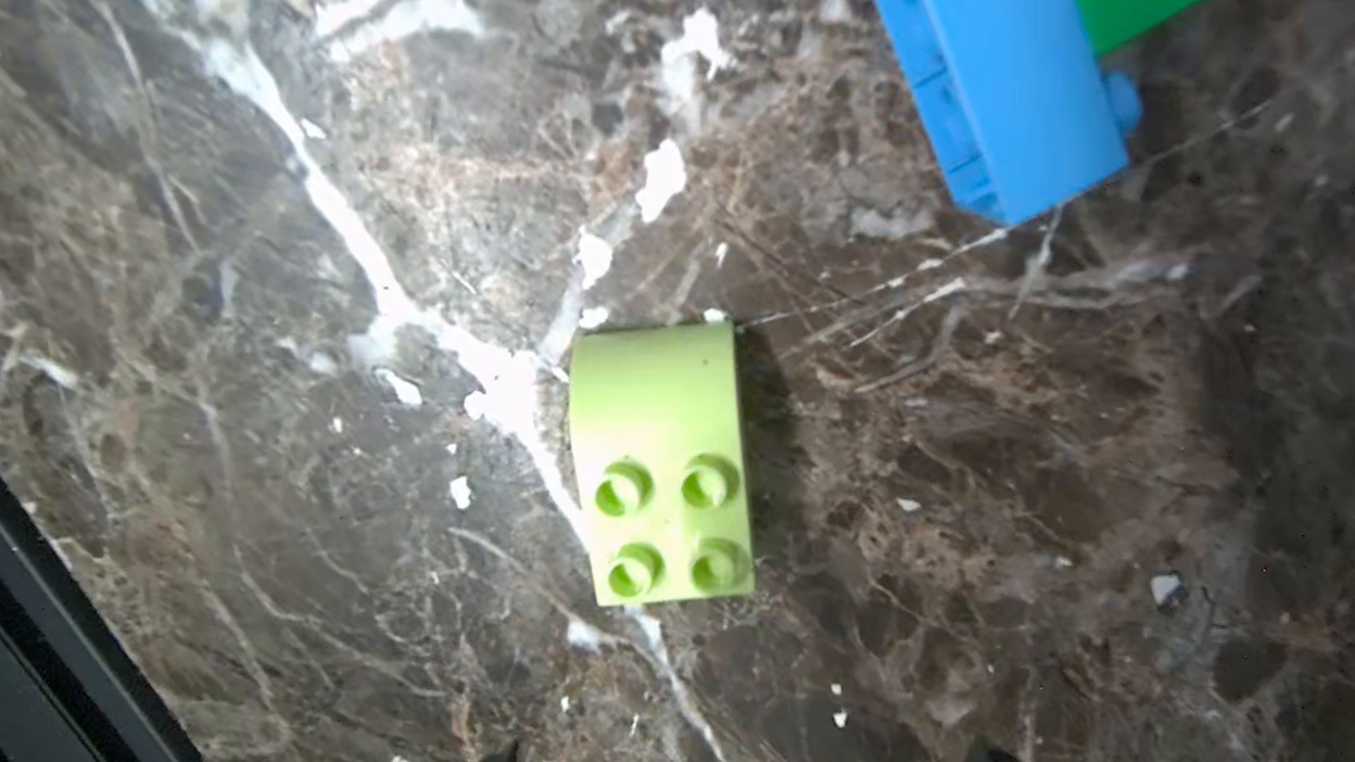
Question: Do you know how wide the pale green brick at <663, 473> is (mm)?
Answer: 32 mm

Question: Distance of the pale green brick at <663, 473> from the lens (mm)?
Answer: 136 mm

